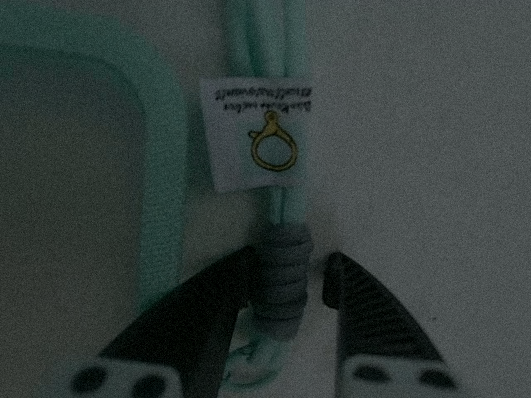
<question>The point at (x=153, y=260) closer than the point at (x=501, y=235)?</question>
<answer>yes</answer>
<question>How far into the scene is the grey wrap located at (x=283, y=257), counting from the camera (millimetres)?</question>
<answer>117 mm</answer>
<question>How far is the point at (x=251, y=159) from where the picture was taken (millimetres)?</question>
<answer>117 mm</answer>
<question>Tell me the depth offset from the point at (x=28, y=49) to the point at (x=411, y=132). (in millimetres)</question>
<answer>22 mm</answer>
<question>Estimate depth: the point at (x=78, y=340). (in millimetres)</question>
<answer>131 mm</answer>
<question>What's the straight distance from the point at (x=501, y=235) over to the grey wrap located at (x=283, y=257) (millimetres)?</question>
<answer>83 mm</answer>
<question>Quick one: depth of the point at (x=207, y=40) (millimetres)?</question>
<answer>114 mm</answer>
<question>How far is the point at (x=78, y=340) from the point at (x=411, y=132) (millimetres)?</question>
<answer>134 mm</answer>
